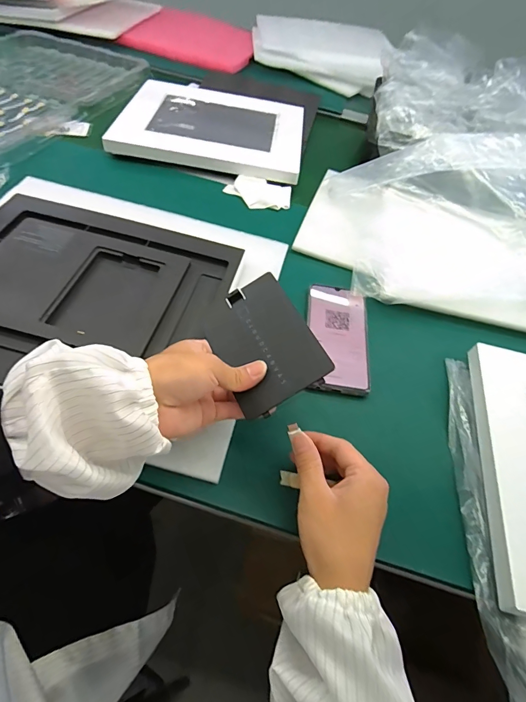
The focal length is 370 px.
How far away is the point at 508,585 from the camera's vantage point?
0.28 m

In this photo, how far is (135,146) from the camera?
0.58 m

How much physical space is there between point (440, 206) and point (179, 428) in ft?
1.66

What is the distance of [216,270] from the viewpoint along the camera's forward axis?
44.4 centimetres

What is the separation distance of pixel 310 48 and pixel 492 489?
3.312 feet

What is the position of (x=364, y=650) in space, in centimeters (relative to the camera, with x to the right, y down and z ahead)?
(5.6, 16.6, 20.8)

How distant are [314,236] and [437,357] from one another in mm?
228

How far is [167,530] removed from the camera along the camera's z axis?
39.23 inches

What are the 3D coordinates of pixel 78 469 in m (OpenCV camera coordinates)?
(-0.106, 0.068, 0.217)

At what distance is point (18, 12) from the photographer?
32.85 inches

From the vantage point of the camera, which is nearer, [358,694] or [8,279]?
[358,694]

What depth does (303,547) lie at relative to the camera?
10.13 inches

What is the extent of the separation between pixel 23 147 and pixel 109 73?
348 millimetres

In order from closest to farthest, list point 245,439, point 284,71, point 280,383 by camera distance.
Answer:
1. point 280,383
2. point 245,439
3. point 284,71

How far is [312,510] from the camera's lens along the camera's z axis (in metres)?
0.26

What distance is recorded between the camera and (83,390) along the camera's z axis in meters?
0.22

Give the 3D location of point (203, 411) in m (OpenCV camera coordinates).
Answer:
(-0.049, 0.050, 0.309)

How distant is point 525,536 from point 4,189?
0.70 meters

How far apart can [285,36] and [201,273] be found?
80.5 centimetres

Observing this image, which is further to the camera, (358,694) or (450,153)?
(450,153)

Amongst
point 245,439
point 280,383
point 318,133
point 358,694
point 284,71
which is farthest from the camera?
point 284,71

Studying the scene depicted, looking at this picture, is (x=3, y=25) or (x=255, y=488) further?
(x=3, y=25)

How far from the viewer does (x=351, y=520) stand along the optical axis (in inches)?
9.78
